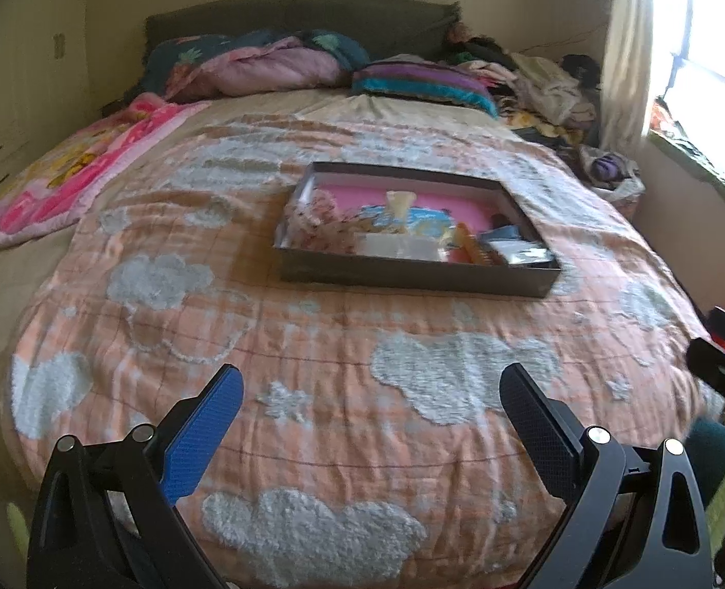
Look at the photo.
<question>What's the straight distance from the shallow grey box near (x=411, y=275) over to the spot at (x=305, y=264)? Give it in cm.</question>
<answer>10.0 centimeters</answer>
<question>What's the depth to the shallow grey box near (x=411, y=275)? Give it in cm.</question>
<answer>29.4 centimeters</answer>
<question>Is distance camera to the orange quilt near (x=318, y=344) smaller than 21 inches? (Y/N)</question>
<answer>Y</answer>
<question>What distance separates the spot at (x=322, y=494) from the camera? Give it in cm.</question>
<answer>18.0 centimeters</answer>
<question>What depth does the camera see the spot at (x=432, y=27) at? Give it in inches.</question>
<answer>57.7 inches</answer>
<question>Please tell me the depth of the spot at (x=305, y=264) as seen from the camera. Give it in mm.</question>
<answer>291 millimeters</answer>
